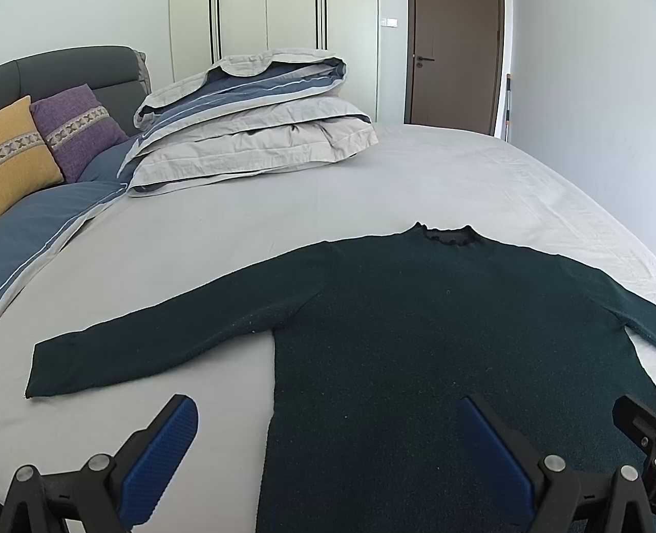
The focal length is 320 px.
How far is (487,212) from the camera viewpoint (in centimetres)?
57.7

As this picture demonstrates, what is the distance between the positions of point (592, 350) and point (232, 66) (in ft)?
3.390

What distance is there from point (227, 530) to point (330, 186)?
628 mm

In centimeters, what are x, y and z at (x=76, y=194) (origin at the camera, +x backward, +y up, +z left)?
(-67.3, 23.2, 71.3)

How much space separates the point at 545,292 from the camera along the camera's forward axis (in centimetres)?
35.7

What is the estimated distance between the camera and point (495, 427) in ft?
0.251

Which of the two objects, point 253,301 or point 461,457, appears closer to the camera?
point 461,457

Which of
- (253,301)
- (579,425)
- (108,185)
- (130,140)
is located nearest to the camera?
(579,425)

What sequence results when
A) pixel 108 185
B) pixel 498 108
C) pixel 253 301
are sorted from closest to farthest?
pixel 253 301, pixel 108 185, pixel 498 108

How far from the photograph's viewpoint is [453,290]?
35.8cm

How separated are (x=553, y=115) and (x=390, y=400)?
90.63 inches

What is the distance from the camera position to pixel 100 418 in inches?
9.02

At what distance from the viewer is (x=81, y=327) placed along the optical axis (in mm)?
337

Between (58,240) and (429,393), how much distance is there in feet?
2.664

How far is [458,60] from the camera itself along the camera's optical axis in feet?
6.847

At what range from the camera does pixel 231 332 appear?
0.290 metres

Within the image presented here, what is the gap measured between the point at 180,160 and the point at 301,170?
31.8 cm

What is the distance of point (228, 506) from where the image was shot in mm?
176

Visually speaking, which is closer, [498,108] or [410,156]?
[410,156]

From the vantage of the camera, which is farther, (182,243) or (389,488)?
(182,243)

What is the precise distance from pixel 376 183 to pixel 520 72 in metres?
2.343

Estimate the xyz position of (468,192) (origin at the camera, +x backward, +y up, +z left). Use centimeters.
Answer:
(-66.4, 17.8, -32.1)

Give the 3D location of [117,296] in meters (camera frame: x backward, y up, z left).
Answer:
(-0.389, -0.036, 0.311)
